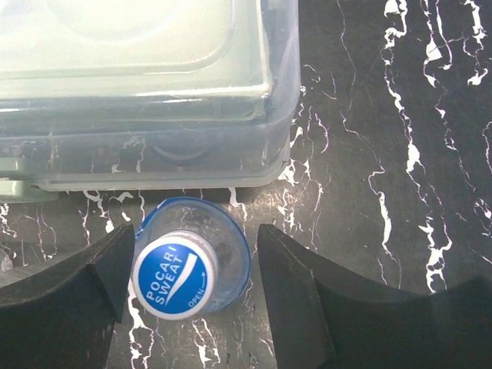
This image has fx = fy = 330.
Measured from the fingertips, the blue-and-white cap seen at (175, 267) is 3.4 centimeters away.
